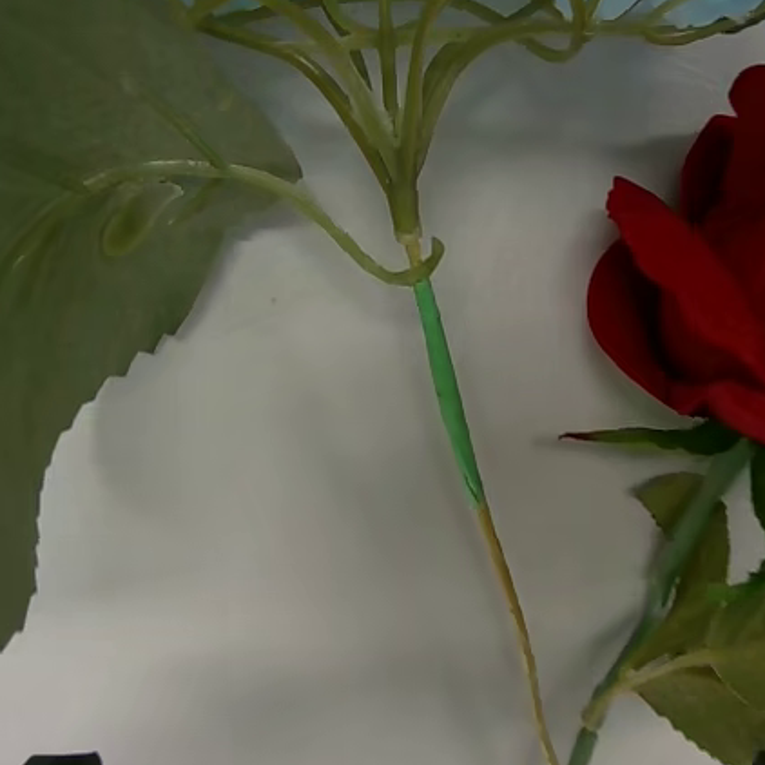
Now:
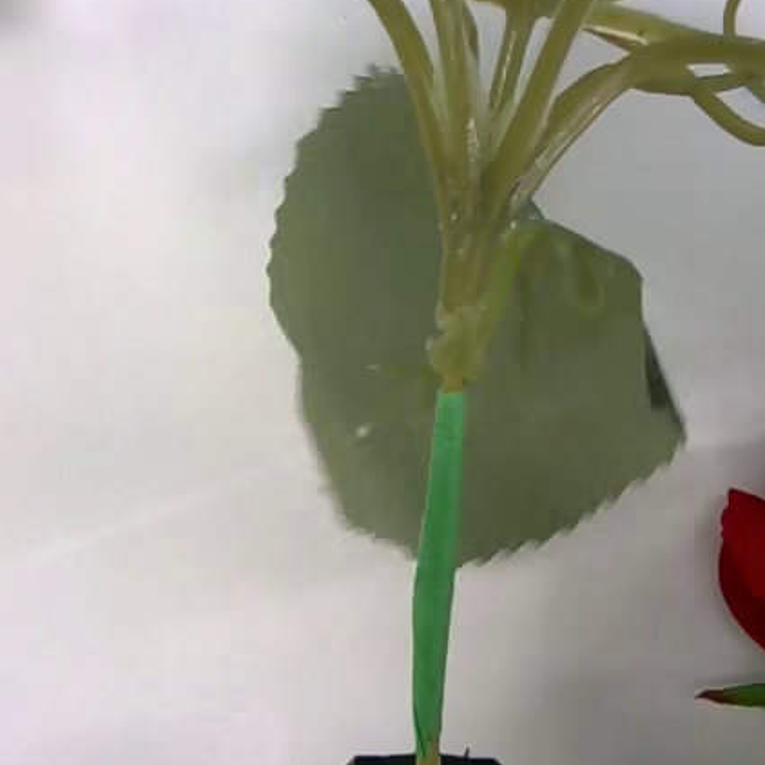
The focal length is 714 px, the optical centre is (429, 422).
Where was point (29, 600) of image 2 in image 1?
out of view
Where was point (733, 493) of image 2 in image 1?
[619, 180]
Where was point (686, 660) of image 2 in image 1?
[541, 414]
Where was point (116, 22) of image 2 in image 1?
out of view
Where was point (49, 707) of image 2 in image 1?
out of view
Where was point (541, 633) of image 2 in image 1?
[373, 373]
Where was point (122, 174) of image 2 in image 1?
out of view
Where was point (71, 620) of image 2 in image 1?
out of view
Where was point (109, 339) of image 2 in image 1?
out of view
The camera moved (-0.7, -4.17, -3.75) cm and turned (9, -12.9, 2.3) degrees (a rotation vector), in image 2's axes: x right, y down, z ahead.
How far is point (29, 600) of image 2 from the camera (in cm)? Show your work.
Match in image 1: out of view, so can't triangulate
Depth ≈ 17.9 cm
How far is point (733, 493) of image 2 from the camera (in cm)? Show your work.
Match in image 1: (619, 180)
Lens distortion: small
Corrected for the turn = (619, 180) rotated by (-9, 12.9, -2.3) degrees = (784, 274)
Parallax in y = 274 - 493 = -219 px
Pixels from centre = 274 - 422 = -148 px
Depth = (focal length · move down - pixels from centre · move ahead) / parallax = (714 · (-4.17) - (-148) · (-3.75)) / (-219) = (-2977.38 - 555) / (-219) = -3532.38 / (-219) = 16.1 cm
